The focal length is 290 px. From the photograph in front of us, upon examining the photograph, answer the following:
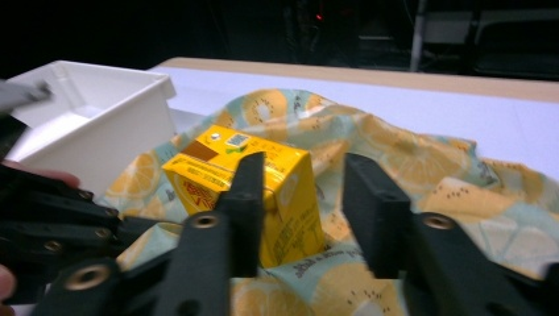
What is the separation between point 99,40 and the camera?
47.47 inches

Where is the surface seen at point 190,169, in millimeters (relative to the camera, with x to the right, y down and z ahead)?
(-41, 5, 134)

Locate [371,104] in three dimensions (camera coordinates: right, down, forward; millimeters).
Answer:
(115, -66, 358)

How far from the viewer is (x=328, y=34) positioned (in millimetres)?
1950

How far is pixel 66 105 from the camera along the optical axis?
489 mm

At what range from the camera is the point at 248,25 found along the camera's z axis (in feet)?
5.14

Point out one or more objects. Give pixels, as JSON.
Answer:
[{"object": "carton", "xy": [231, 163]}]

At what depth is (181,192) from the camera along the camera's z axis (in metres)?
0.14

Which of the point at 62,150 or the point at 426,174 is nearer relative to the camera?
the point at 426,174

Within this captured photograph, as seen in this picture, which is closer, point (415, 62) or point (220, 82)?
point (220, 82)

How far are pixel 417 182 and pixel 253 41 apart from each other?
1.61 metres

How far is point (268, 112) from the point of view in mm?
245

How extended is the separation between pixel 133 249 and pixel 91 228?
0.06 metres

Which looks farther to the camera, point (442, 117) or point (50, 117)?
point (50, 117)

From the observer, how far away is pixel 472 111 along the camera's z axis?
31.1 centimetres

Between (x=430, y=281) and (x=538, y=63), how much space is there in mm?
1051

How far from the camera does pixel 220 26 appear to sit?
61.63 inches

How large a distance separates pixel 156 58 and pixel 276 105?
4.920ft
